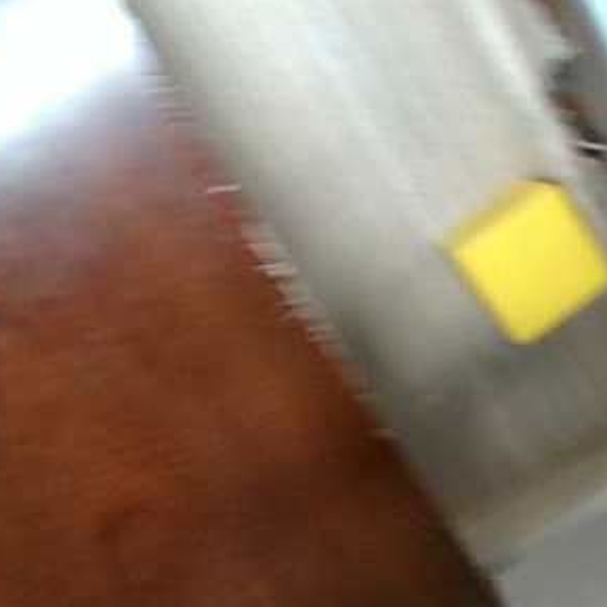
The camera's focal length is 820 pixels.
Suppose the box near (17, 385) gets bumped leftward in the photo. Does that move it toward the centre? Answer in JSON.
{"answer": "no"}
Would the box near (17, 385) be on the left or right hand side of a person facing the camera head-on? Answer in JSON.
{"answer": "right"}
